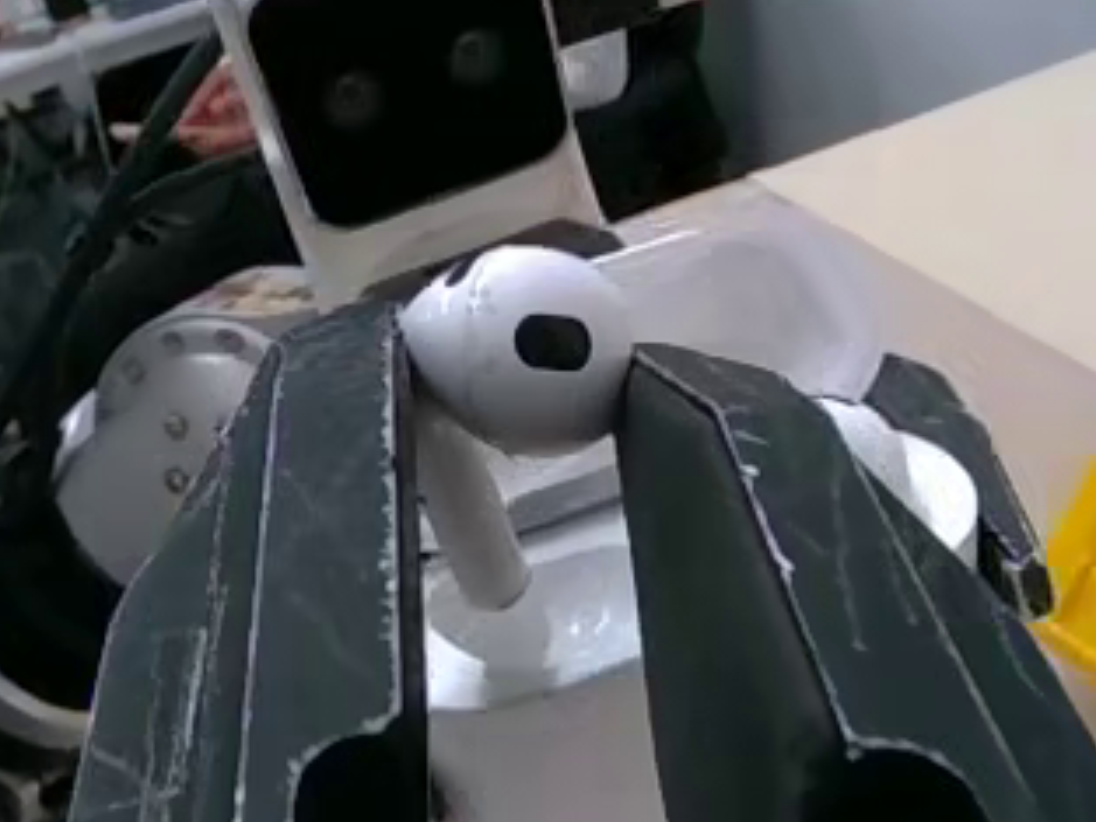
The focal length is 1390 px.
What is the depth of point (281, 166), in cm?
18.5
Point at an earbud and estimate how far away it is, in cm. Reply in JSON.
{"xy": [519, 337], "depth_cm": 9.5}
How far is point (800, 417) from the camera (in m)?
0.079
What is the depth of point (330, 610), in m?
0.064
